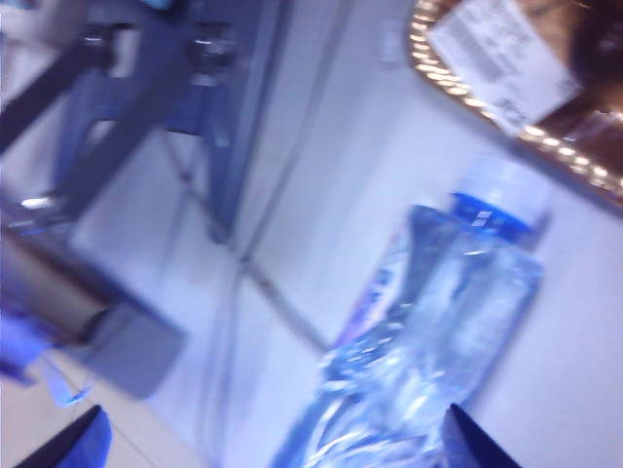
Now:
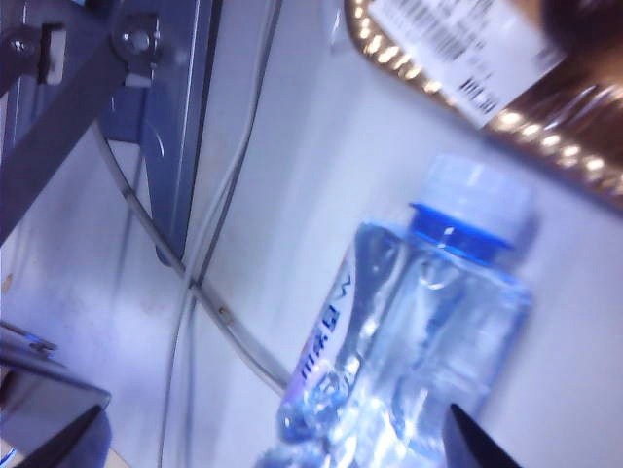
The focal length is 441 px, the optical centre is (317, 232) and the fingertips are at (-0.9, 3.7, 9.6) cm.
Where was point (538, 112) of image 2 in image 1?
[558, 128]
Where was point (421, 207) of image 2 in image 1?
[462, 194]
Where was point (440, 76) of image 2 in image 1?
[481, 94]
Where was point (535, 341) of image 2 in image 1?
[541, 317]
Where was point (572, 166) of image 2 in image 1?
[582, 172]
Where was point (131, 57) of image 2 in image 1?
[202, 59]
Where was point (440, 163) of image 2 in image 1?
[478, 161]
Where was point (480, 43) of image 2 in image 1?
[517, 71]
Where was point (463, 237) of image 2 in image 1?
[493, 222]
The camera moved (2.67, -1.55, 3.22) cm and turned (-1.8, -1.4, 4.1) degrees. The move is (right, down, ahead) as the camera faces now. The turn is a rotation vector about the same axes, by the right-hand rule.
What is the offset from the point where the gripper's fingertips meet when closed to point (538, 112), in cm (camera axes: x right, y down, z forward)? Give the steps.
In image 1: (558, 128)
Lens distortion: small, but there's too little parallax to triangulate reliably
Depth ≈ 14.0 cm
Right of the camera = (x − centre x) × depth / focal length = (538 − 317) × 14.0 / 441 = 7.0 cm
Down from the camera = (y − centre y) × depth / focal length = (112 − 232) × 14.0 / 441 = -3.8 cm
Offset = (right, down, depth) − fingertips = (7.0, -3.8, 14.0) − (-0.9, 3.7, 9.6) = (7.9, -7.5, 4.4) cm
Between the fingers? no
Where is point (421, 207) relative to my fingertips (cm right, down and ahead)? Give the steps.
In image 1: (462, 194)
Lens distortion: small
With the camera's turn undone = (462, 194) rotated by (1.8, 1.4, -4.1) degrees = (471, 169)
Shift in x = 471 − 421 = 50 px
Pixels from centre = 471 − 317 = 154 px
Depth = (focal length × move right − pixels from centre × move ahead) / shift = (441 × 2.67 − 154 × 3.22) / 50 = (1177.47 − 495.88) / 50 = 681.59 / 50 = 13.6 cm
Right of the camera = (x − centre x) × depth / focal length = (421 − 317) × 13.6 / 441 = 3.2 cm
Down from the camera = (y − centre y) × depth / focal length = (207 − 232) × 13.6 / 441 = -0.8 cm
Offset = (right, down, depth) − fingertips = (3.2, -0.8, 13.6) − (-0.9, 3.7, 9.6) = (4.1, -4.5, 4.0) cm
Between the fingers? no
